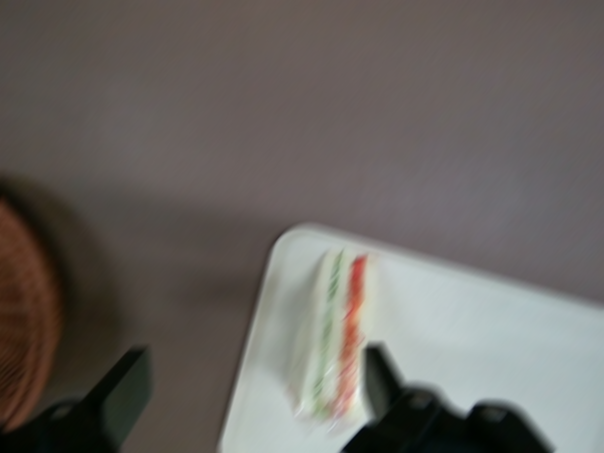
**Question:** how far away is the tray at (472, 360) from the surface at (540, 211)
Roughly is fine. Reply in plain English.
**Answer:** About 156 mm, straight-line.

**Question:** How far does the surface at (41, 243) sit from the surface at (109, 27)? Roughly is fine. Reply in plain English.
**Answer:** Approximately 220 mm.

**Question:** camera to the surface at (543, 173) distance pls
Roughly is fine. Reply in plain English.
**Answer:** The surface at (543, 173) sits about 341 mm away.

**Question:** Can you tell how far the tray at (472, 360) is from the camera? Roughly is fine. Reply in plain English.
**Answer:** The depth is 353 mm.

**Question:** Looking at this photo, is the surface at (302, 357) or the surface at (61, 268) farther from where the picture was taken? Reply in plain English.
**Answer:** The surface at (61, 268) is the more distant one.

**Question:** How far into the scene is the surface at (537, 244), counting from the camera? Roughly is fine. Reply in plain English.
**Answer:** Roughly 345 mm.

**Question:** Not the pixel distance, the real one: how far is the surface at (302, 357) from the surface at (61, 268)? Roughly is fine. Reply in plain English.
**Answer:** Close to 256 mm.

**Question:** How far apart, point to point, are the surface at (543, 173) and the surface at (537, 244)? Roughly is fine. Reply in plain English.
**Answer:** Somewhere around 68 mm.

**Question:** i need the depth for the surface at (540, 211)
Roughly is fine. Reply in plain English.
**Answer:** I'd estimate 343 mm.

